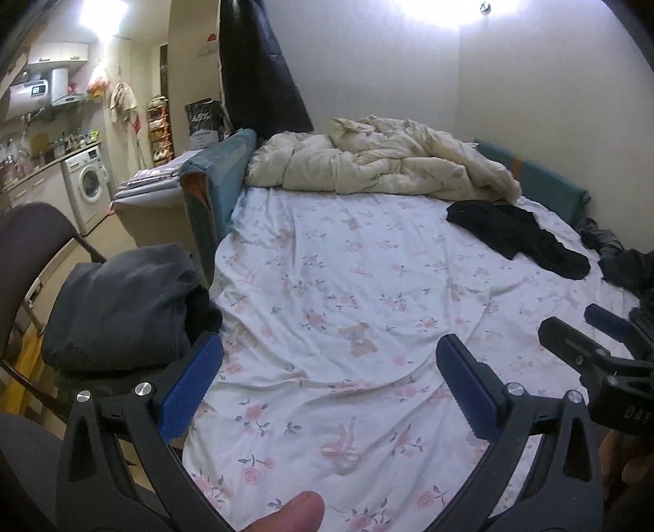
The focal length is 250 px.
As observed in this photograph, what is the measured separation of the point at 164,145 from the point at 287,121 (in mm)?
2703

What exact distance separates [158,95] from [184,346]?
392.7cm

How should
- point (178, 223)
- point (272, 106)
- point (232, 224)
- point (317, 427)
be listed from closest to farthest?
point (317, 427) → point (232, 224) → point (178, 223) → point (272, 106)

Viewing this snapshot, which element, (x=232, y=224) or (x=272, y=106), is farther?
(x=272, y=106)

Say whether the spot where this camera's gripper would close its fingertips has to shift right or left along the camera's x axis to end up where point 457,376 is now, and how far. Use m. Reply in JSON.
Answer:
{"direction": "right", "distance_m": 0.052}

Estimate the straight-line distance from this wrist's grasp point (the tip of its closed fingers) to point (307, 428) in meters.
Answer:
0.21

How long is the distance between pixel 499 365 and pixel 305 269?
16.43 inches

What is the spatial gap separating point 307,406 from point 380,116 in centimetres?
176.1

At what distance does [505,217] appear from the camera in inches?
25.98

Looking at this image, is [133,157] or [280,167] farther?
[133,157]

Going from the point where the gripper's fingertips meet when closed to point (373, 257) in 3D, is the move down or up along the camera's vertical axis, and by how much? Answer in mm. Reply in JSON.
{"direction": "up", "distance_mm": 44}

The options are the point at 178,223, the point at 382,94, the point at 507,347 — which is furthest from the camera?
the point at 382,94

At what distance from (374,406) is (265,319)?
0.21 m

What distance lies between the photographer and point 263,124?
1.14 m

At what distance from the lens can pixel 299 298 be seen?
44.7 cm

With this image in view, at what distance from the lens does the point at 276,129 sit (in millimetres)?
1169

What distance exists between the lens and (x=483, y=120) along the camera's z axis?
1305 mm

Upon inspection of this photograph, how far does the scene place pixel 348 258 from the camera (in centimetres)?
56.1

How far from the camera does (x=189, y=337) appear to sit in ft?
1.03

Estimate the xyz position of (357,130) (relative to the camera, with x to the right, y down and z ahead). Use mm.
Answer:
(128, -556, 964)

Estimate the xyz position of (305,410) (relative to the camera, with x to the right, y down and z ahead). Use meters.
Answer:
(-0.028, 0.187, 0.276)

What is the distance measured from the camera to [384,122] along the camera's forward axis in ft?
3.69

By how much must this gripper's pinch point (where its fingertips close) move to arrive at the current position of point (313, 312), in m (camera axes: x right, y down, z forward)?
(-0.024, 0.052, 0.292)

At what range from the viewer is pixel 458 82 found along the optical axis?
138.6 centimetres

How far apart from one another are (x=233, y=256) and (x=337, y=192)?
49.5 cm

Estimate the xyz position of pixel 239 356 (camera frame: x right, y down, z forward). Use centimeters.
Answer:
(-12.4, 13.3, 32.2)

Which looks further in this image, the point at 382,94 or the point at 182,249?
the point at 382,94
